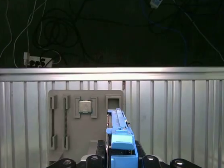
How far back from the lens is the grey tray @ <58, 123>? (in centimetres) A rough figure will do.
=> 43cm
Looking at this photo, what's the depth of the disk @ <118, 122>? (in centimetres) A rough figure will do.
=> 19cm
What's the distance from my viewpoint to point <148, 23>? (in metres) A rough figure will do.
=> 1.28m
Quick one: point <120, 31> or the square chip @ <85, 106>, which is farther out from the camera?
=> point <120, 31>
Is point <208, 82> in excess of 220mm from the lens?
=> yes
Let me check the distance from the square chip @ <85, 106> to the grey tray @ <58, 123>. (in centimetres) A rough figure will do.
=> 9cm
